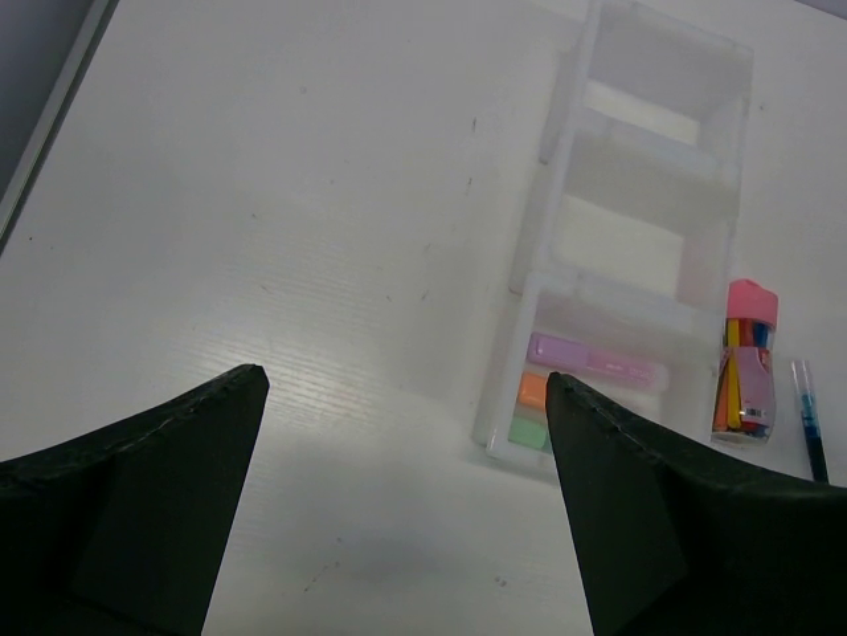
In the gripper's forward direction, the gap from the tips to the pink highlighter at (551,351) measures 14.8 cm.
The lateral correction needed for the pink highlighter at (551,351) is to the right.
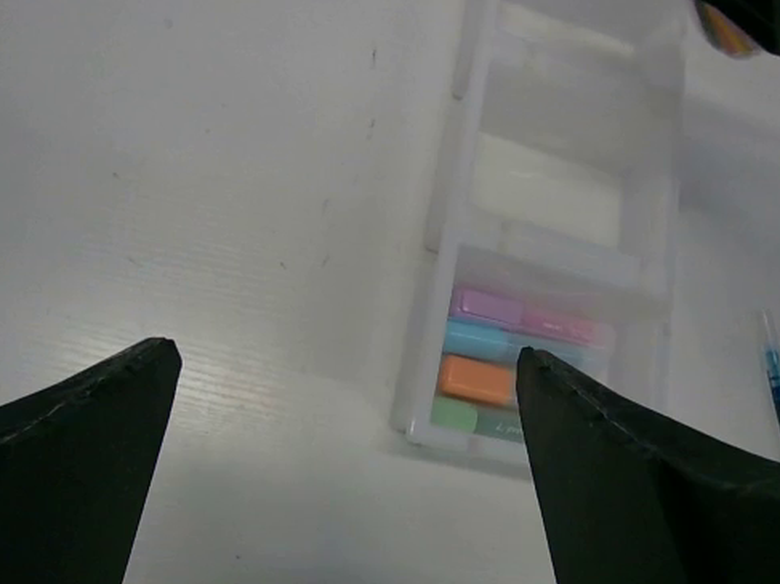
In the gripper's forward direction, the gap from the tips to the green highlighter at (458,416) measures 10.0 cm.
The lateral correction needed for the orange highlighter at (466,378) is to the right.
